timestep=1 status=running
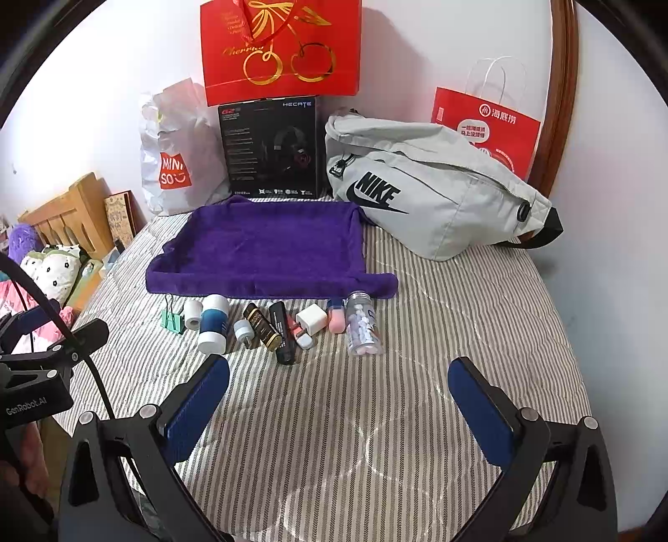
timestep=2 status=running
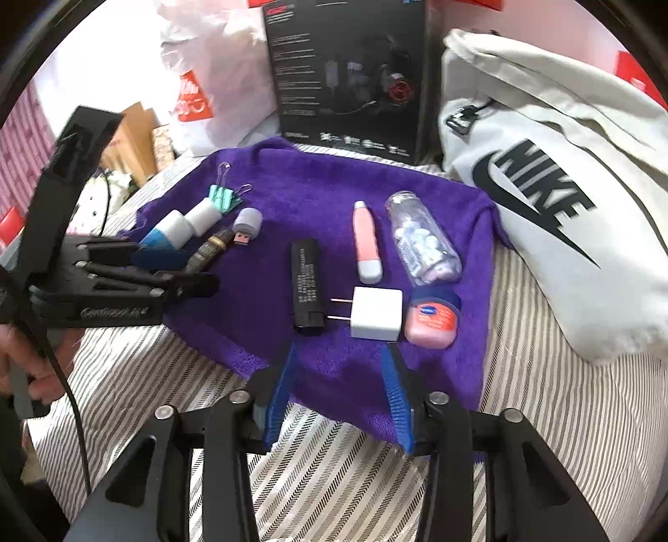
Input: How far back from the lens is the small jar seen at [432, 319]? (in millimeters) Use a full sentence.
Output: As far as I can tell, the small jar seen at [432, 319] is 144 mm from the camera.
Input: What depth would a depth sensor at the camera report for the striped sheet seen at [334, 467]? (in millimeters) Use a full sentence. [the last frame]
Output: From the lens, the striped sheet seen at [334, 467] is about 119 mm away.
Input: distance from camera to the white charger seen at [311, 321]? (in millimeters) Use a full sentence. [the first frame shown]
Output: Measured from the camera, the white charger seen at [311, 321] is 296 mm away.
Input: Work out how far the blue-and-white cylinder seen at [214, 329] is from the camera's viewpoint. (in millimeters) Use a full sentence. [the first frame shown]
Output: From where the picture was taken, the blue-and-white cylinder seen at [214, 329] is about 276 mm away.
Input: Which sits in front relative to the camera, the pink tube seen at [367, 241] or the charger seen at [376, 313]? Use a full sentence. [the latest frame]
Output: For the pink tube seen at [367, 241] versus the charger seen at [376, 313], closer to the camera is the charger.
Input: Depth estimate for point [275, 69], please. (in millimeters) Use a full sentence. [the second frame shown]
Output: From where the picture was taken, point [275, 69] is about 246 mm away.
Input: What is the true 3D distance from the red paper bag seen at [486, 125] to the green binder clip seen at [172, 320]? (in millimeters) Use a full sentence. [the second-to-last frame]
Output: The green binder clip seen at [172, 320] lies at a distance from the red paper bag seen at [486, 125] of about 631 mm.
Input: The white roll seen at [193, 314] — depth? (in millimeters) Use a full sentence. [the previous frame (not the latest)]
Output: The z-distance from the camera to the white roll seen at [193, 314] is 296 mm.
